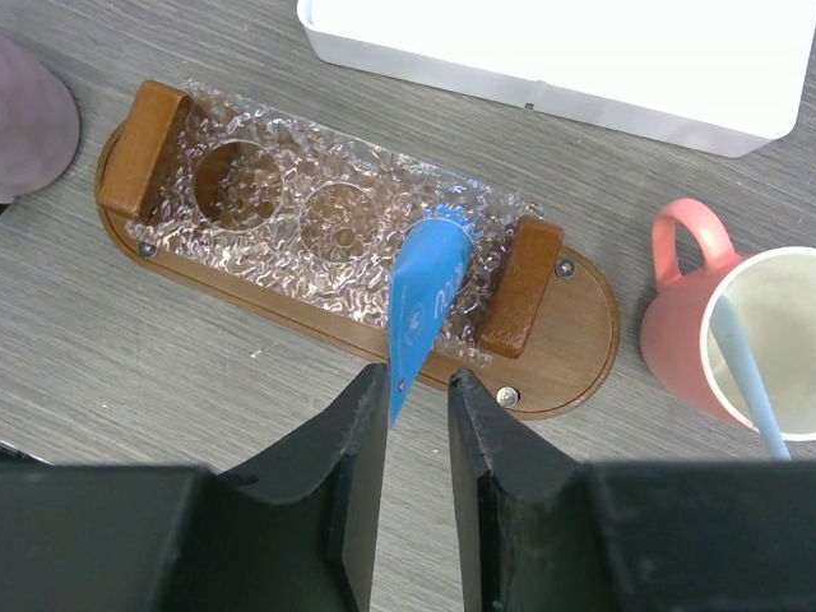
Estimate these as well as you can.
does the gripper need to shift left to line up with the wooden tray located at (557,372)
Return a boolean. -> false
